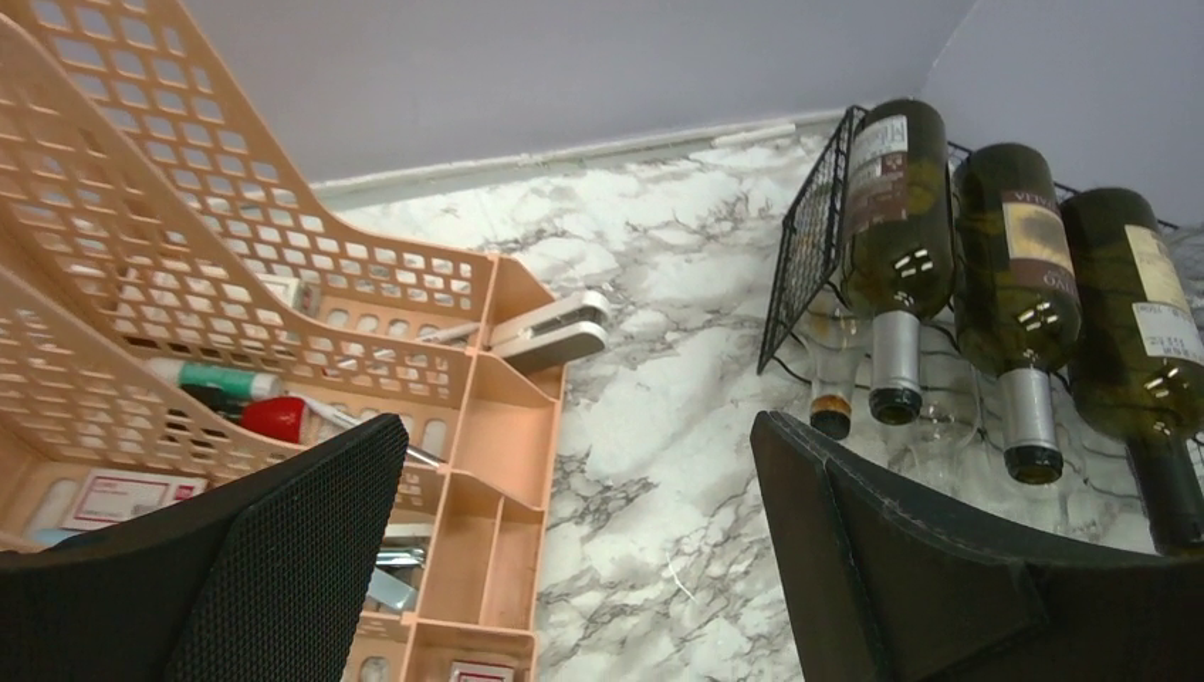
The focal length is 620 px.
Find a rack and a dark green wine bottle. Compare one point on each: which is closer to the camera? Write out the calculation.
Rack: pixel (139, 249), depth ≈ 34.0 cm
Dark green wine bottle: pixel (896, 263), depth ≈ 39.8 cm
Comparison: 34.0 < 39.8
Answer: rack
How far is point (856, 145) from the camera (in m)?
0.486
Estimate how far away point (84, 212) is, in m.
0.311
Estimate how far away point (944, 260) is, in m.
0.404
